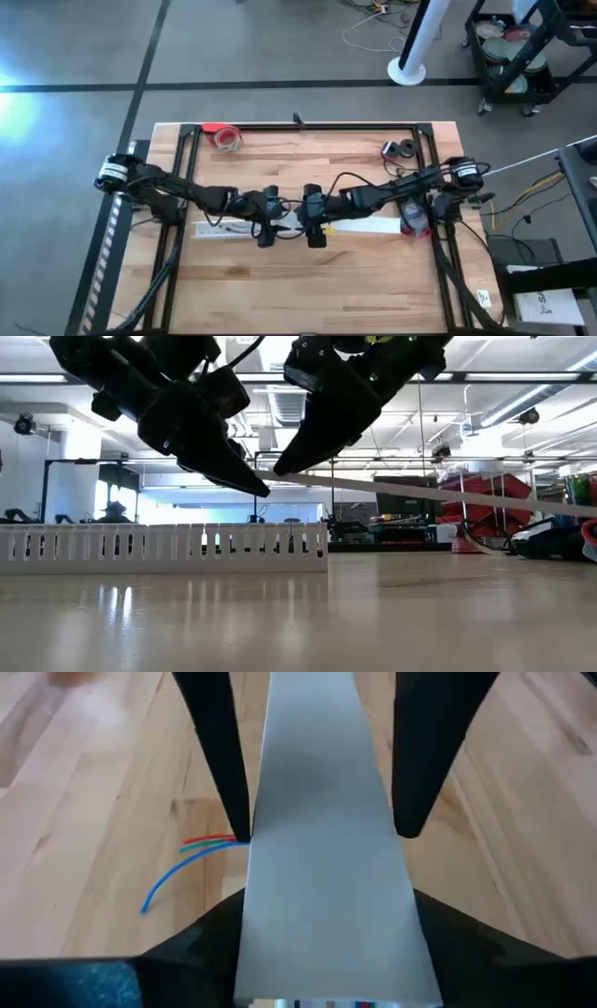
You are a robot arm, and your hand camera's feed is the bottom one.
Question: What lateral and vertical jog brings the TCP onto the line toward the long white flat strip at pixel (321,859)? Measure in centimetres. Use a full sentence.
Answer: Lining the jaws up with the long white flat strip at pixel (321,859) requires a translation of 0.4 cm to the left and 1.7 cm up.

